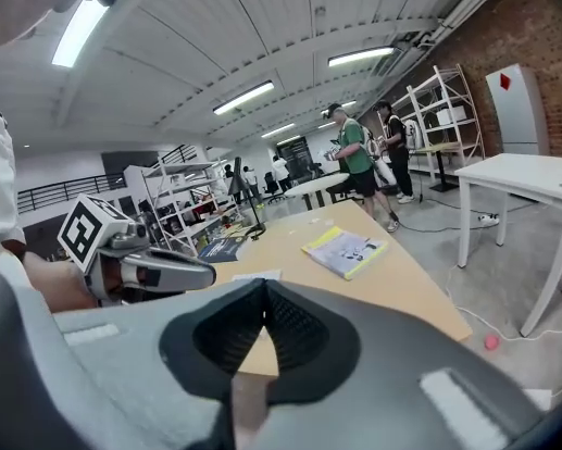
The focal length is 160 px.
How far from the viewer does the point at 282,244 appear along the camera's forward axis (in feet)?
2.536

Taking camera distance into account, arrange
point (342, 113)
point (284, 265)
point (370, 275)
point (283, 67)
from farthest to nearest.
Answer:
point (283, 67)
point (342, 113)
point (284, 265)
point (370, 275)

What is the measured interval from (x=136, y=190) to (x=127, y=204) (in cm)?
91.6

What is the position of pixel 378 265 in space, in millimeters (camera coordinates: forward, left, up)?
(423, -266, -116)

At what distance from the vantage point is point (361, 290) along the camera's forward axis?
1.220ft

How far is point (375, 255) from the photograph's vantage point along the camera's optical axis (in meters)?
0.448

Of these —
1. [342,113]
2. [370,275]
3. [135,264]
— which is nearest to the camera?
[135,264]

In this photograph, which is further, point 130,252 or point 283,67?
point 283,67

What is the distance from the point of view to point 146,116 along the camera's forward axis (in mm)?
1907

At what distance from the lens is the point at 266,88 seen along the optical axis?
210.5cm

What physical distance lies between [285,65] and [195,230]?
3.322 m

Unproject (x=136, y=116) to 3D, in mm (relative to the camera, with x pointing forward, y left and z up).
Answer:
(1756, 2410, 1742)

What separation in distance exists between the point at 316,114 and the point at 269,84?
3.204 meters

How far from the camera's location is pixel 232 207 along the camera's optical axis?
4.016 m

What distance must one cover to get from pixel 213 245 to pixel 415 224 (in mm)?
2187

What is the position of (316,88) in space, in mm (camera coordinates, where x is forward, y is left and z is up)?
(3219, -980, 3321)

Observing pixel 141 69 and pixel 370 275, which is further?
pixel 141 69

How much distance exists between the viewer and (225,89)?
1.982 meters

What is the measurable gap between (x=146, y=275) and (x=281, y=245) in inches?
25.62

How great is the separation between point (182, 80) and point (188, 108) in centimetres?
66.0

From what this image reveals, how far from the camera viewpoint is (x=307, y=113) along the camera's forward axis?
4577 millimetres

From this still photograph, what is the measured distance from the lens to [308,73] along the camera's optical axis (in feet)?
8.099

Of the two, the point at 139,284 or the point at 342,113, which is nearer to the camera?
the point at 139,284
